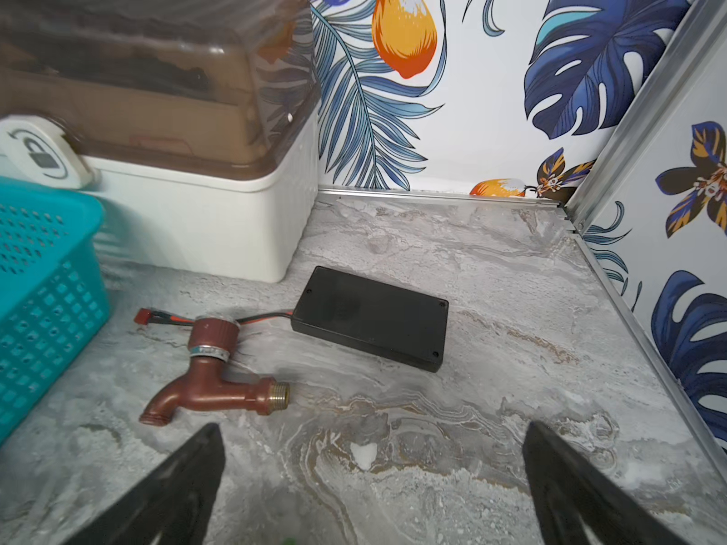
### What is the true 3D distance from the brown faucet @ (218,382) to point (705,498)?
0.402 meters

### I need the depth offset of point (471,212) relative to the brown faucet @ (218,382), please.
0.188 meters

### distance from point (93,428) to point (105,460)?
0.028 meters

